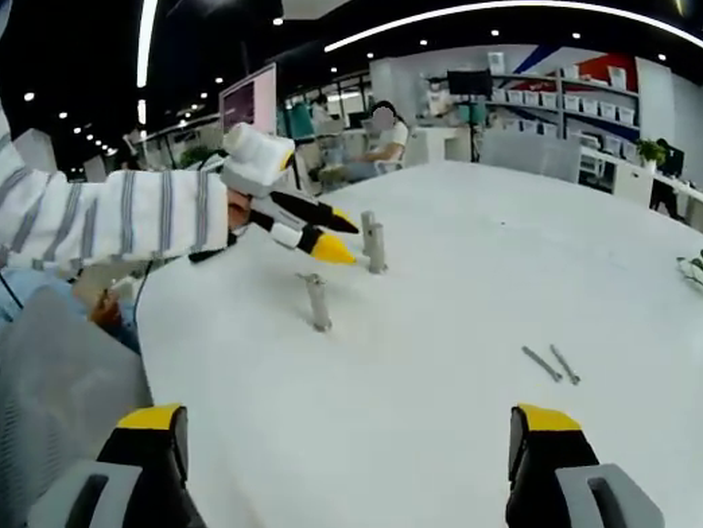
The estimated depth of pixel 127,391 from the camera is 21 cm.
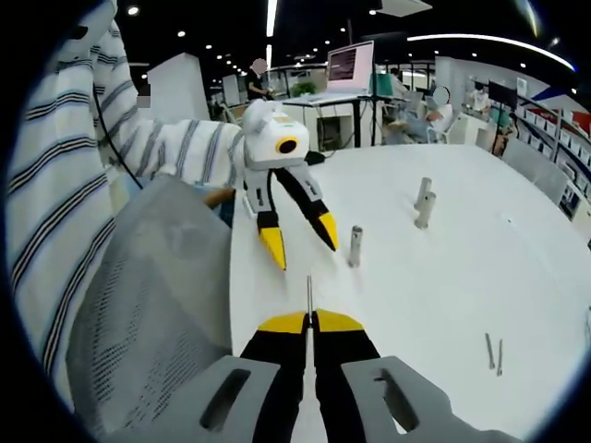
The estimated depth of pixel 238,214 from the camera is 38 cm.
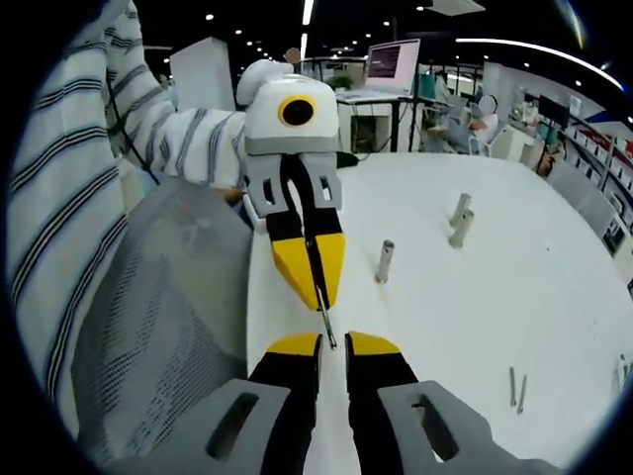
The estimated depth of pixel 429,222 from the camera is 34 cm.
